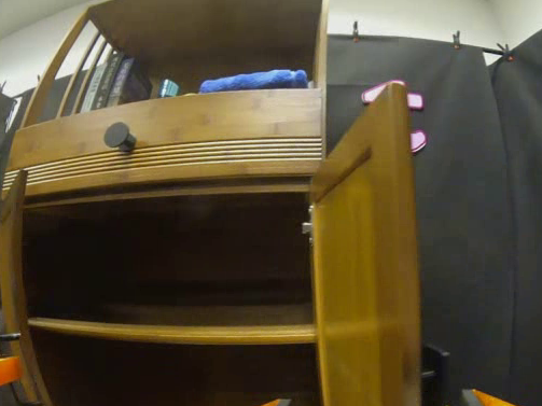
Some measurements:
In terms of depth, which comes first from the camera: pixel <302, 391> or the round knob located at <120, 135>? Reply in plain English.
Answer:
The round knob located at <120, 135> is the nearer one.
distance camera the blue cloth located at <254, 80>
[m] Reply in plain English.
Answer:
Estimated at 0.55 meters.
What is the depth value of pixel <394, 270>? [m] Reply in plain English.
Answer:
0.17 meters, roughly.
farther from camera: pixel <386, 189> than pixel <158, 191>? True or false?
Answer:
false
